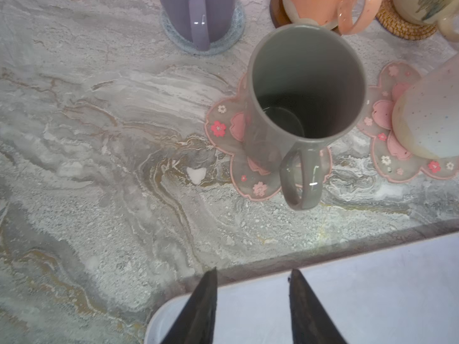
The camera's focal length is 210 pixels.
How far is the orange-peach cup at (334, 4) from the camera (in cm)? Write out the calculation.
Physical size ≈ 10.7 cm
Edge pixels: (283, 4), (381, 4)
Size in the image = 381 − 283 = 98 px
Depth = focal length × physical size ÷ size in the image = 210 × 10.7 ÷ 98 = 22.9 cm
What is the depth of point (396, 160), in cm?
26.1
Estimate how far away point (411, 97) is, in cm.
23.0
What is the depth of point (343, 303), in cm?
22.0
